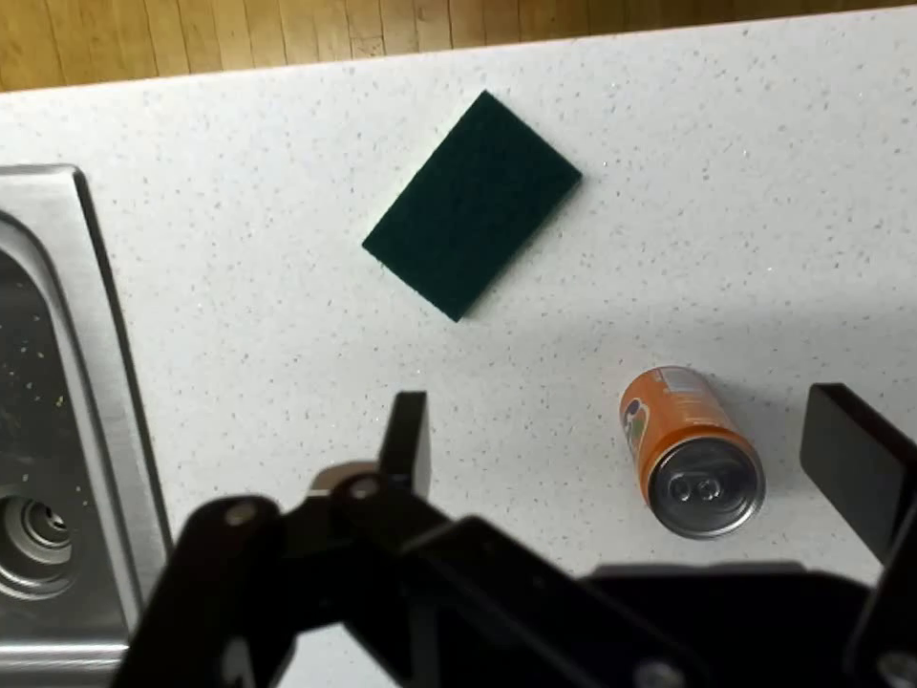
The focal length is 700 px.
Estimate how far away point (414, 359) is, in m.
0.429
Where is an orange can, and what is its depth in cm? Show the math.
Position in the image: (693, 457)
Endpoints: (639, 485), (731, 421)
Size in pixels = sqrt((731 - 639)^2 + (485 - 421)^2) = 112 px
Real size ≈ 5.3 cm
Depth = focal length * real size / size in pixels = 700 * 5.3 / 112 = 33.1 cm
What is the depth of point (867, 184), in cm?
38.4
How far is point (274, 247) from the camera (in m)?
0.417
